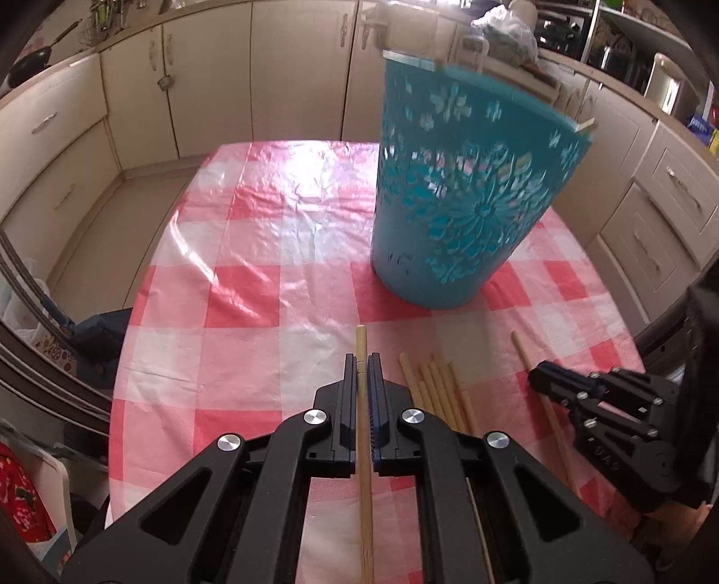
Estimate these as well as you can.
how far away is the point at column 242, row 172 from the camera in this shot ~0.281 m
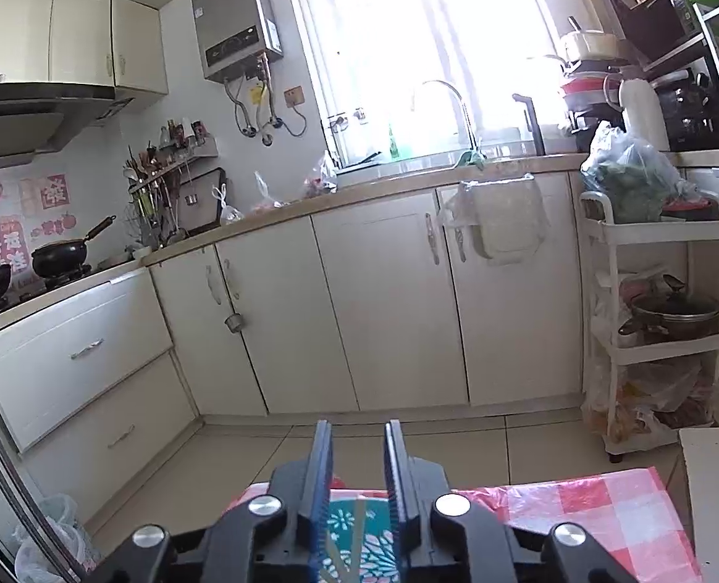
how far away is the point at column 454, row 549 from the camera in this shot ~0.063 m
